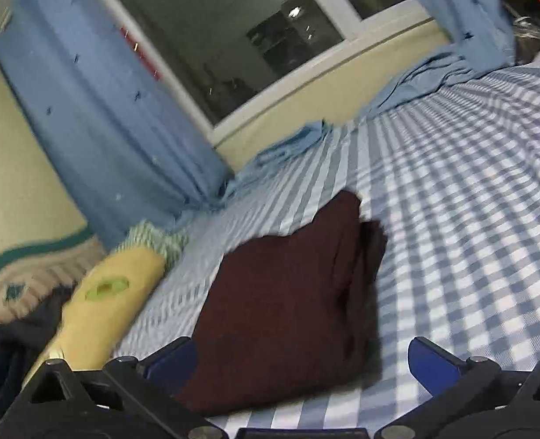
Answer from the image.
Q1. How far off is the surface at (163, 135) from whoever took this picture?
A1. around 137 centimeters

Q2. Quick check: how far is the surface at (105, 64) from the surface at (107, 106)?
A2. around 21 centimeters

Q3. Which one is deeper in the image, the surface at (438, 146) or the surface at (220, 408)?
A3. the surface at (438, 146)

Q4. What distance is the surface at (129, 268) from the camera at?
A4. around 100 centimeters

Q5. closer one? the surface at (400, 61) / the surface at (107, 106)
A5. the surface at (400, 61)

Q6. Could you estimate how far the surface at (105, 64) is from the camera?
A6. around 126 centimeters

